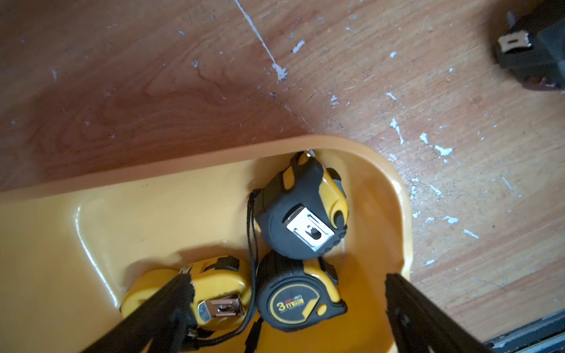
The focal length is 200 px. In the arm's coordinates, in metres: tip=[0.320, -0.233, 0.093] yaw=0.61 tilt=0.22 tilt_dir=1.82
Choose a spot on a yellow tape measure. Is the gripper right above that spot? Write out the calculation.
Yellow tape measure: pixel (214, 284)
Spot straight below the gripper: (279, 237)
Offset right in the image ≈ -0.051 m
Offset up in the image ≈ -0.046 m
Image right, in the arm's axes = (cos(yaw), sin(yaw)) = (cos(0.61), sin(0.61)) = (0.820, 0.573)
Image up, in the arm's axes = (-sin(yaw), cos(yaw)) = (-0.573, 0.820)
Move = offset right · image right + offset up · image up = -0.051 · (0.820, 0.573) + (-0.046) · (-0.573, 0.820) = (-0.015, -0.067) m
Goal = tip + move = (0.320, -0.233) + (-0.015, -0.067) = (0.305, -0.300) m
Length of the move = √((-0.015)² + (-0.067)²) = 0.069 m
Lined up (within 0.02 m)? 0.069 ≥ 0.02, so no
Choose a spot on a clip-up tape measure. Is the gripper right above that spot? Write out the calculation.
Clip-up tape measure: pixel (301, 211)
Spot straight below the gripper: (279, 237)
Offset right in the image ≈ 0.014 m
Offset up in the image ≈ 0.018 m
Image right, in the arm's axes = (cos(yaw), sin(yaw)) = (cos(0.61), sin(0.61)) = (0.820, 0.573)
Image up, in the arm's axes = (-sin(yaw), cos(yaw)) = (-0.573, 0.820)
Move = offset right · image right + offset up · image up = 0.014 · (0.820, 0.573) + 0.018 · (-0.573, 0.820) = (0.001, 0.023) m
Goal = tip + move = (0.320, -0.233) + (0.001, 0.023) = (0.321, -0.210) m
Length of the move = √(0.001² + 0.023²) = 0.023 m
Lined up (within 0.02 m)? 0.023 ≥ 0.02, so no
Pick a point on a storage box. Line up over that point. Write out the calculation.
Storage box: pixel (153, 214)
Spot straight below the gripper: (279, 237)
Offset right in the image ≈ -0.101 m
Offset up in the image ≈ 0.001 m
Image right, in the arm's axes = (cos(yaw), sin(yaw)) = (cos(0.61), sin(0.61)) = (0.820, 0.573)
Image up, in the arm's axes = (-sin(yaw), cos(yaw)) = (-0.573, 0.820)
Move = offset right · image right + offset up · image up = -0.101 · (0.820, 0.573) + 0.001 · (-0.573, 0.820) = (-0.083, -0.057) m
Goal = tip + move = (0.320, -0.233) + (-0.083, -0.057) = (0.237, -0.290) m
Length of the move = √((-0.083)² + (-0.057)²) = 0.101 m
Lined up already (within 0.02 m)? 0.101 ≥ 0.02, so no
